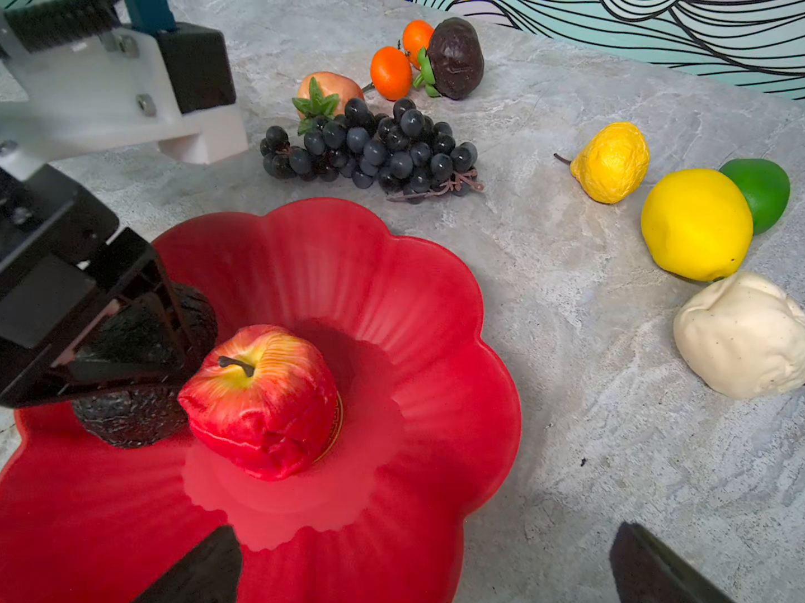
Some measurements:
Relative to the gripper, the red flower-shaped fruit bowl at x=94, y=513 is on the left.
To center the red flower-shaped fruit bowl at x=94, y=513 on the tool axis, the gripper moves 0.16m left and 0.07m down.
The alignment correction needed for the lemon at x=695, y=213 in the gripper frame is 0.19m right and 0.04m up.
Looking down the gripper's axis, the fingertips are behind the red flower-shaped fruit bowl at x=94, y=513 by 0.07m.
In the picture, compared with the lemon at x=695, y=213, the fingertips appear lower.
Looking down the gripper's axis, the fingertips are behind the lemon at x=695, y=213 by 0.20m.
